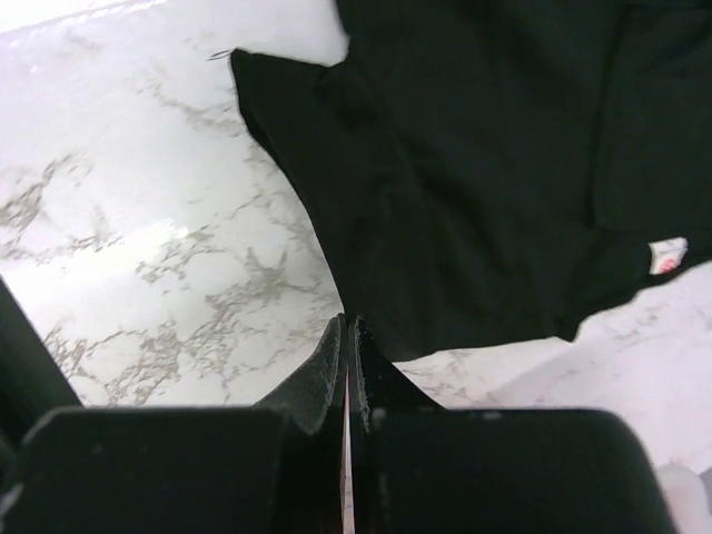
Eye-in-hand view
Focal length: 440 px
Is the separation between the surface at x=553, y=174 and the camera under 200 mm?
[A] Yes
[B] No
B
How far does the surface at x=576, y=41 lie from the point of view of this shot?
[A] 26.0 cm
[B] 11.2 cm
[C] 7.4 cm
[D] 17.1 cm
A
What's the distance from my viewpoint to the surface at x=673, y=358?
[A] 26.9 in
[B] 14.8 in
B
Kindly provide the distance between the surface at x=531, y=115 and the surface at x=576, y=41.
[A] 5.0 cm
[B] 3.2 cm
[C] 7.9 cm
A
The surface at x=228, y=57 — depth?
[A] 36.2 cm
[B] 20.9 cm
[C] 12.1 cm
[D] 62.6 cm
B
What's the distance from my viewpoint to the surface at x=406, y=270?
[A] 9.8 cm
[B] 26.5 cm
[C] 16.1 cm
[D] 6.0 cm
B
